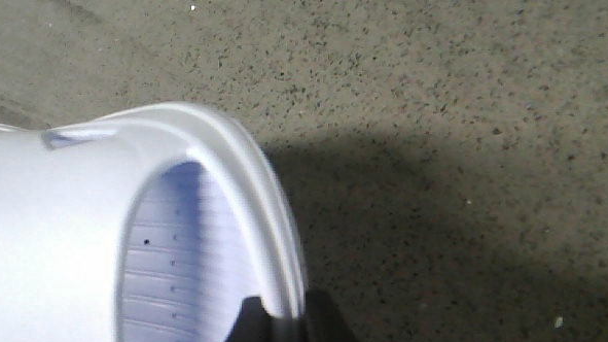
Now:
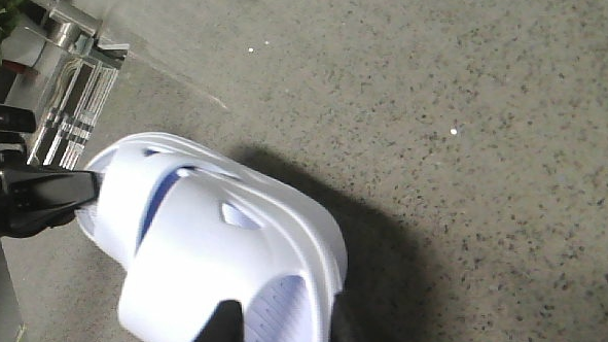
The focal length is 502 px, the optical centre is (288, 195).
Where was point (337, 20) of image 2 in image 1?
[186, 5]
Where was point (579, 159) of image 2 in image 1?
[420, 77]
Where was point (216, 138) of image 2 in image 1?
hidden
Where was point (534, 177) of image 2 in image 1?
[386, 102]
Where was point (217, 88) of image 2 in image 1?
[67, 95]
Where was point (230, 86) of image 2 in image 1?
[82, 90]
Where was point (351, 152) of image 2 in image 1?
hidden
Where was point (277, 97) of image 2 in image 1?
[134, 89]
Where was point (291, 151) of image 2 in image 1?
hidden
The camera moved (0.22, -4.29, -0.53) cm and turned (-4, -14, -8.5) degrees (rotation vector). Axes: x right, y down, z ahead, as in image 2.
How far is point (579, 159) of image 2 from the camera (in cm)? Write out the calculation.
Same point in image 1: (420, 77)
Lens distortion: small
Corrected for the turn = (420, 77) rotated by (4, 14, 8.5) degrees = (589, 58)
Shift in y = 58 − 159 = -101 px
Pixels from centre = 58 − 195 = -137 px
Depth = (focal length × move down − pixels from centre × move ahead) ÷ shift = (502 × (-4.29) − (-137) × (-0.53)) ÷ (-101) = (-2153.58 − 72.61) ÷ (-101) = -2226.19 ÷ (-101) = 22.0 cm
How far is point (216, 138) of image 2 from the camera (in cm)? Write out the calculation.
Same point in image 1: hidden, so can't triangulate
Depth by eye ≈ 49.1 cm
